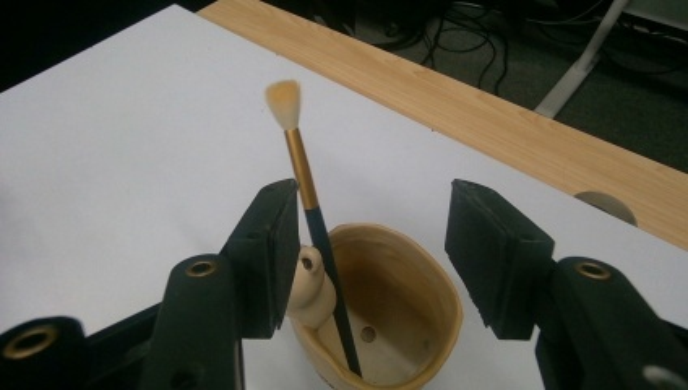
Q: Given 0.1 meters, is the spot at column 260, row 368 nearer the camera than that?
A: Nope
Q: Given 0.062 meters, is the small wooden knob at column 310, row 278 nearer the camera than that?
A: Nope
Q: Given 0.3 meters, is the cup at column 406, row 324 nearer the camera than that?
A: Yep
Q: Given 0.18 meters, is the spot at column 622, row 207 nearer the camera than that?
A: Nope
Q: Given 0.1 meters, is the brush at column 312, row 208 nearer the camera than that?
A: Nope
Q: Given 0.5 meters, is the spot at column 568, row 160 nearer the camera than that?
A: Yep
